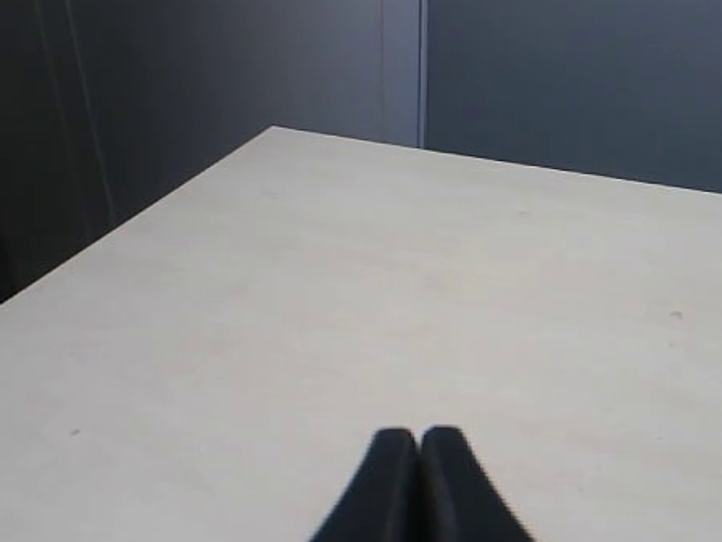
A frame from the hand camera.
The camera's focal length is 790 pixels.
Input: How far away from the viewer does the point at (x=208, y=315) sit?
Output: About 52.2 centimetres.
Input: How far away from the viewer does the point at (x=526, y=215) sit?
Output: About 65.0 centimetres.
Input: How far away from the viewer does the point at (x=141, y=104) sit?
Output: About 139.9 centimetres.
